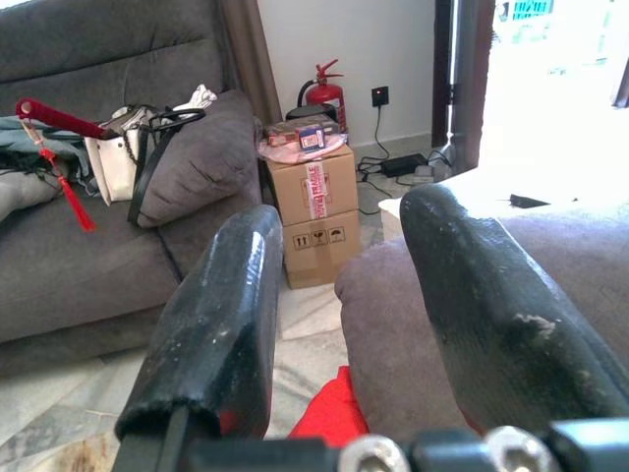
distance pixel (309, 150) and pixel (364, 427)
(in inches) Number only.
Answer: 29.5
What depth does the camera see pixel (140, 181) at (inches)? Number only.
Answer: 32.0
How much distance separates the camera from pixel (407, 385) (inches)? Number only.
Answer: 13.6
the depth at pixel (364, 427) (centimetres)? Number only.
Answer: 39.2
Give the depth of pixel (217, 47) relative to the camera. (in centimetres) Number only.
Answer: 117.2
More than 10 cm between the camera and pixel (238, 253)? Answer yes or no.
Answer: No.
